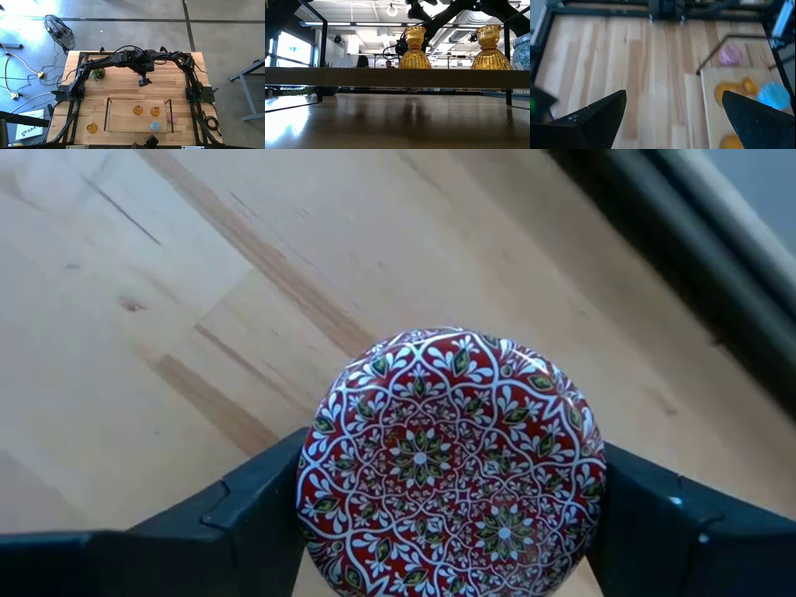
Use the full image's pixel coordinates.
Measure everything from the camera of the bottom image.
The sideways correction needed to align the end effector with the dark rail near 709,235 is 9.2 cm right.
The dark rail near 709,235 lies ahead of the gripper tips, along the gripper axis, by 4.6 cm.
